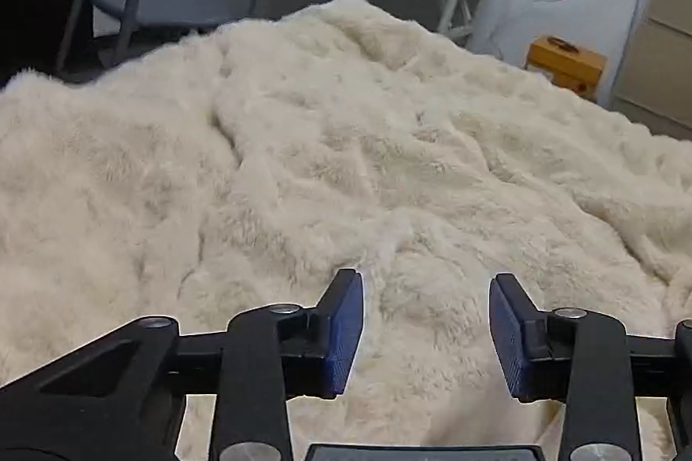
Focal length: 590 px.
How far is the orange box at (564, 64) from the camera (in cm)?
167.0
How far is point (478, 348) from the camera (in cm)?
45.1
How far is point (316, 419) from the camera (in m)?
0.352
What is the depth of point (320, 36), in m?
1.053
